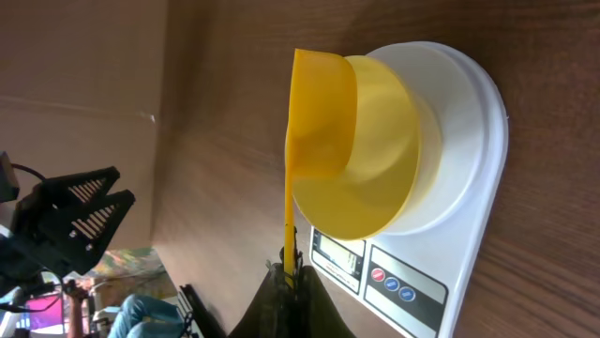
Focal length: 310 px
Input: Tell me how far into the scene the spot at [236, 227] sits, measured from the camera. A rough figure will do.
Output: 49 cm
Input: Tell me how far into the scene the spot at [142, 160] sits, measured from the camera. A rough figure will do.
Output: 89 cm
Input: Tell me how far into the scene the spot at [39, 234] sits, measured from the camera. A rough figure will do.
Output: 29 cm
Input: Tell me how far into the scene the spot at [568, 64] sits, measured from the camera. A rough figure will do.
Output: 17 cm
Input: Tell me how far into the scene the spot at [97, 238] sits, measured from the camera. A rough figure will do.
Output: 31 cm
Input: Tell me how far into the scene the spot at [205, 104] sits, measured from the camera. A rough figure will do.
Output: 60 cm
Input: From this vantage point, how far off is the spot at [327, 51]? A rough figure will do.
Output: 33 cm
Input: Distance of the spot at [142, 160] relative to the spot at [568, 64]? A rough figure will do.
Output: 95 cm
